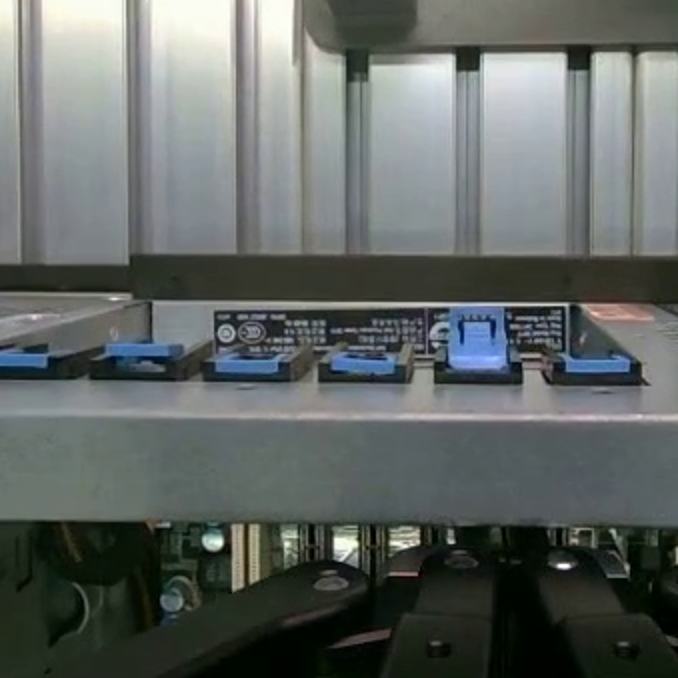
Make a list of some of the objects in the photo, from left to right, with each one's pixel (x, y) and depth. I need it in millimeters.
- blue and black clip: [119, 361], 138 mm
- blue and black clip: [231, 365], 138 mm
- blue and black clip: [343, 363], 138 mm
- blue and black clip: [479, 349], 146 mm
- blue and black clip: [625, 365], 137 mm

